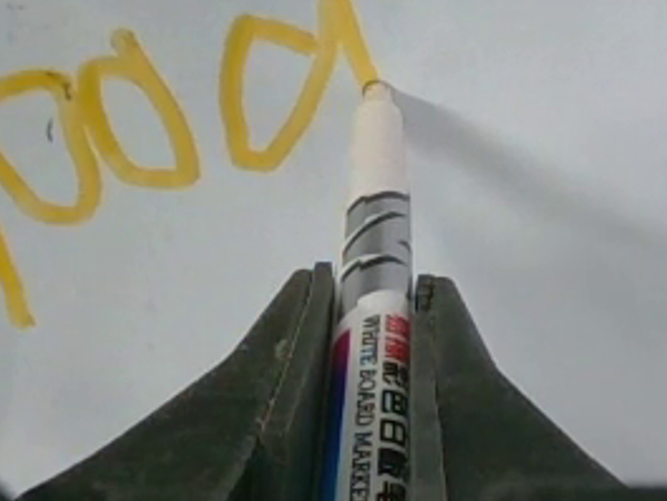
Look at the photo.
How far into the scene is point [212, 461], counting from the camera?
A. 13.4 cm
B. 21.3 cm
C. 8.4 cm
C
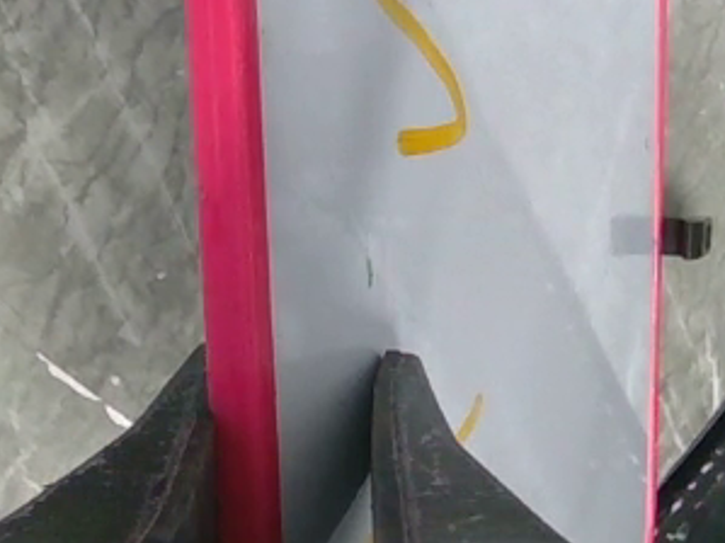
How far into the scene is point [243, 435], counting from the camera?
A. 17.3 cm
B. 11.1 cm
B
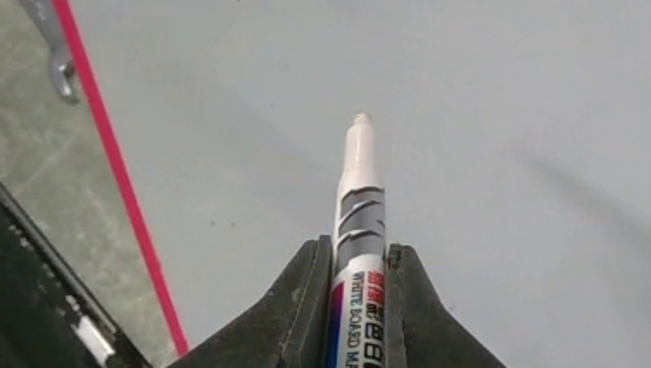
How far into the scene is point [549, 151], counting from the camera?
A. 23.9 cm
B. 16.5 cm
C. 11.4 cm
A
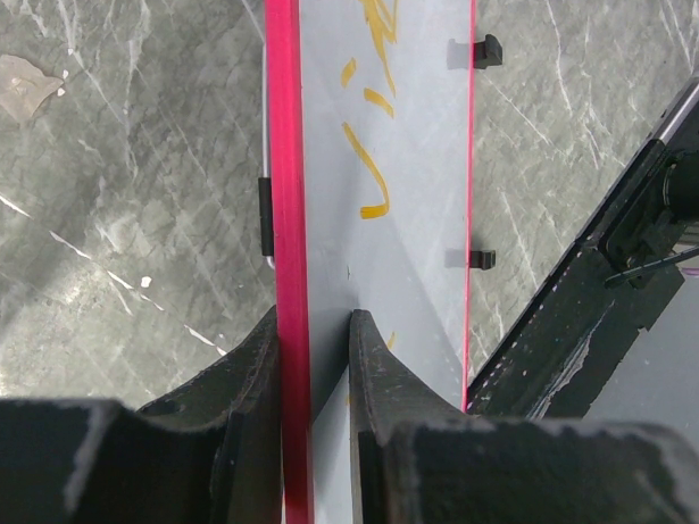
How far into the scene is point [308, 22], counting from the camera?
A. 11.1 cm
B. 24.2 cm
A
